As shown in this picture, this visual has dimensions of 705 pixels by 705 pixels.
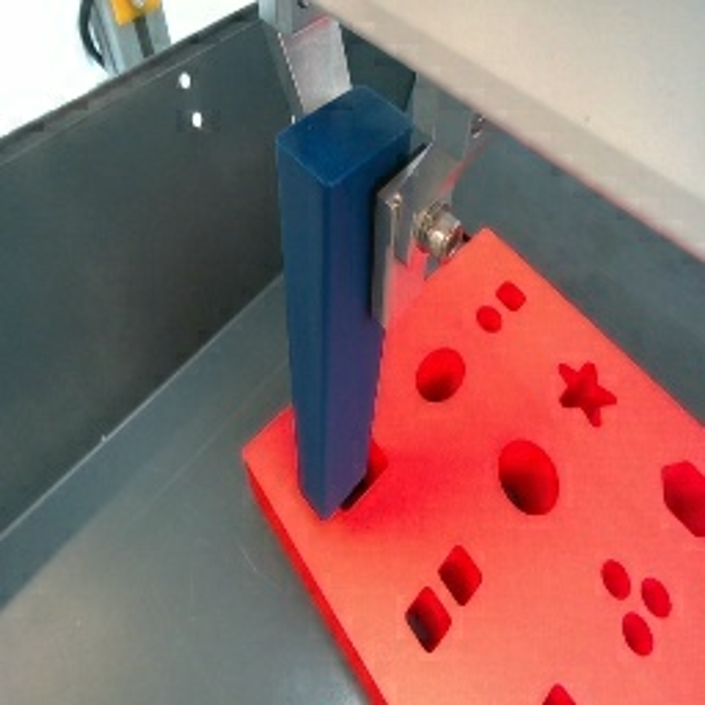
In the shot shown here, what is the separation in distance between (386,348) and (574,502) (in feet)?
0.426

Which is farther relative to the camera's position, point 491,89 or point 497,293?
point 497,293

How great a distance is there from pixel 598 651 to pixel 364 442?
0.142 metres

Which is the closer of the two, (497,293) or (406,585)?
(406,585)

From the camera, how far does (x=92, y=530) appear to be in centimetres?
27.5

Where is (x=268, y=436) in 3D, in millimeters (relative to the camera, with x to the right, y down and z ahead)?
(-45, 37, 255)

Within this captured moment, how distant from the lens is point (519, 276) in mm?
319

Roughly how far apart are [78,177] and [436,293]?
9.12 inches

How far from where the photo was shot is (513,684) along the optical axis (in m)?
0.203

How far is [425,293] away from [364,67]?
171 mm

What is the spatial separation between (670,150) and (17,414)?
0.318 meters

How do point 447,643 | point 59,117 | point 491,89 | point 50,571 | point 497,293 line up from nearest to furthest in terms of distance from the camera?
point 491,89
point 447,643
point 59,117
point 50,571
point 497,293

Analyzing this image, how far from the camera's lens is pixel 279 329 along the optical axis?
35.0 cm

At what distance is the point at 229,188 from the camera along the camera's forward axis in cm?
31.5

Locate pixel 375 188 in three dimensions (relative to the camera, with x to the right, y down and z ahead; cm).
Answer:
(0.9, -3.4, 11.8)

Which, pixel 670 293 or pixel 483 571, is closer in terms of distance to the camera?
pixel 483 571

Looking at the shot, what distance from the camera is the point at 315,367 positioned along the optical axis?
0.149 metres

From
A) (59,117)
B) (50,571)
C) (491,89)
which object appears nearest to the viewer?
(491,89)

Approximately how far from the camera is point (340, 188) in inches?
4.30

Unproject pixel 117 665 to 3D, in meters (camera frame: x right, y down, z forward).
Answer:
(-0.130, 0.134, 0.243)

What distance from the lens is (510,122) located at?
0.075 m

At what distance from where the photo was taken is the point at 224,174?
30.8cm

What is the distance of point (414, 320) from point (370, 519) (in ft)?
0.362
